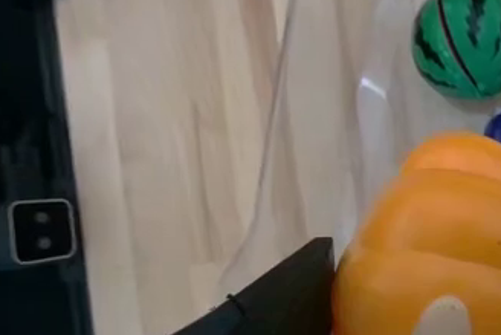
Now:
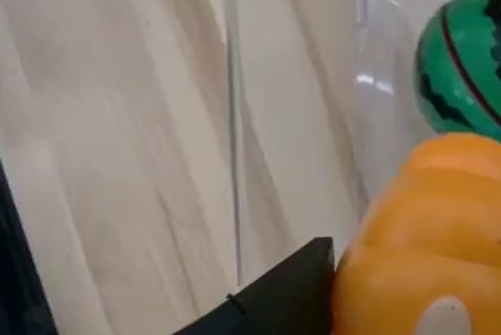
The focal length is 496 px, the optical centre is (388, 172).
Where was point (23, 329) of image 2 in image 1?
[51, 190]
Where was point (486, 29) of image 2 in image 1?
[466, 4]
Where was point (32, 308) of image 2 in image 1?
[60, 178]
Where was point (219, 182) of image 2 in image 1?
[244, 97]
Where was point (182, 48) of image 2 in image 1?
out of view
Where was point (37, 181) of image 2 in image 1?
[89, 72]
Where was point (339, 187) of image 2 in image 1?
[339, 115]
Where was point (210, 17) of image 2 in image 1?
out of view
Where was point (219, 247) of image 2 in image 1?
[233, 147]
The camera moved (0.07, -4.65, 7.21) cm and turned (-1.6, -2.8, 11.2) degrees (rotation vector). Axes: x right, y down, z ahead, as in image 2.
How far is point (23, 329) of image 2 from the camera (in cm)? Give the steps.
Match in image 1: (51, 190)
Lens distortion: too large to triangulate
Depth ≈ 29.5 cm
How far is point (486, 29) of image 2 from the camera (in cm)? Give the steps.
Match in image 1: (466, 4)
Lens distortion: small
Without the rotation = (466, 4) rotated by (1.6, 2.8, -11.2) degrees = (456, -27)
Disparity in y = -27 − 29 = -56 px
Pixels from centre = -27 − 172 = -199 px
Depth = (focal length × move down − pixels from centre × move ahead) / disparity = (496 × (-4.65) − (-199) × 7.21) / (-56) = (-2306.4 − (-1434.79)) / (-56) = -871.61 / (-56) = 15.6 cm
